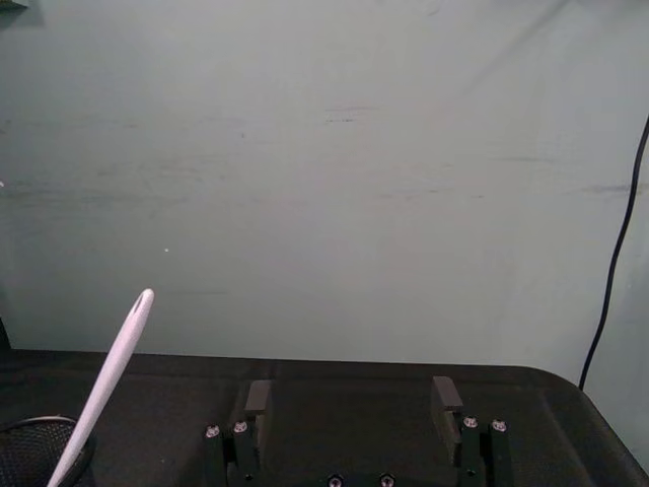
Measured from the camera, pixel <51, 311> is 86 centimetres away.
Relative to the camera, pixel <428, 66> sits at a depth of 63 centimetres.
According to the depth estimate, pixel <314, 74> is 65 centimetres from the camera.
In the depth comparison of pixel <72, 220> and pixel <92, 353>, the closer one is pixel <92, 353>.
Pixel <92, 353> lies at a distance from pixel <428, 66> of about 64 centimetres.
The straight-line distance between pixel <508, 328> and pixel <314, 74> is 59 centimetres.
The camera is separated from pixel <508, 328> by 77 centimetres.
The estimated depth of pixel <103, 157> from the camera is 73 centimetres.
